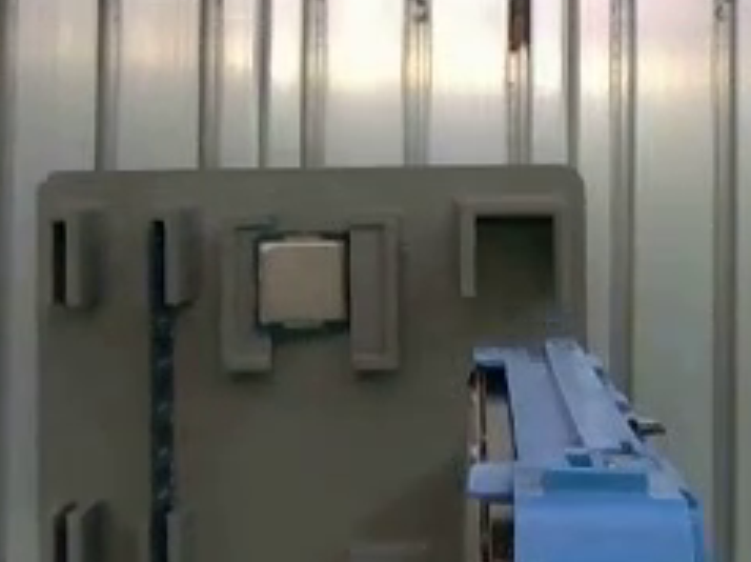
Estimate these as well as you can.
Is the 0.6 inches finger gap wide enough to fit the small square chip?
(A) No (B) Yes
A
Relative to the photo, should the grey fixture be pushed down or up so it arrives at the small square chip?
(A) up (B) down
A
